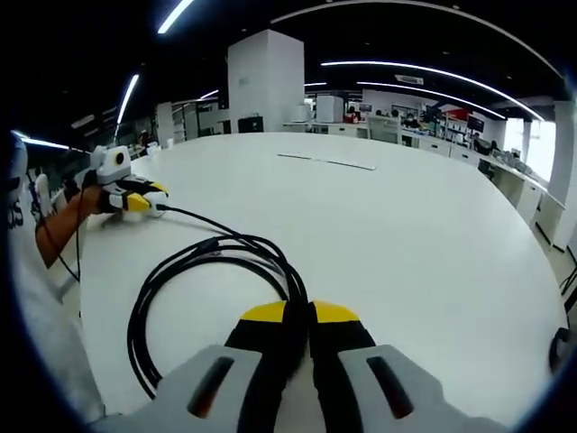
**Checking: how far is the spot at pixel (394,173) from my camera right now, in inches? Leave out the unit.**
16.1

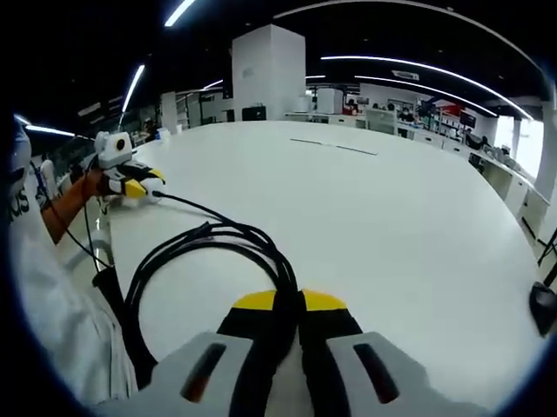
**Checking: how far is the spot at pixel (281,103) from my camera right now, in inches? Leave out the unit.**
113.4

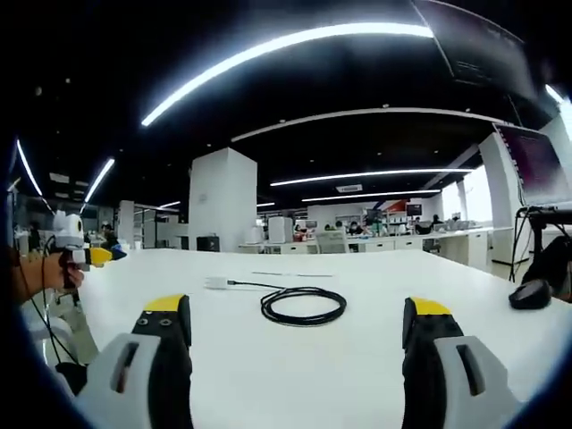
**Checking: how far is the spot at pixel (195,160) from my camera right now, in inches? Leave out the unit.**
140.9

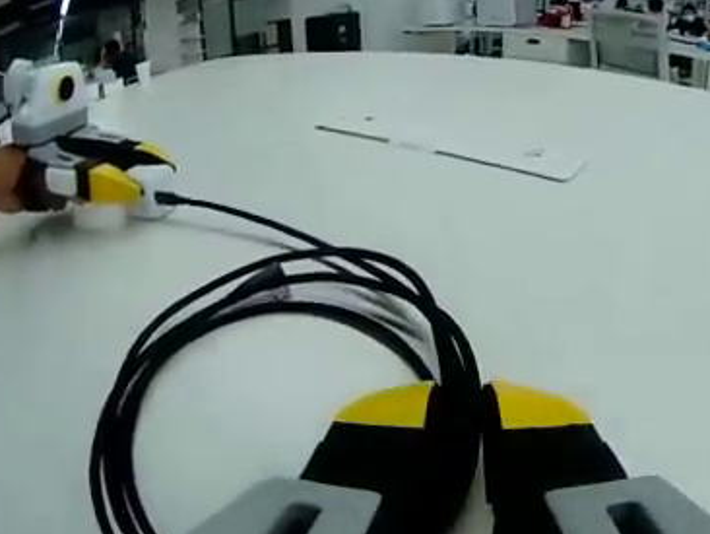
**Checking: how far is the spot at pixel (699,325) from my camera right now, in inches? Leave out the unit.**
5.4

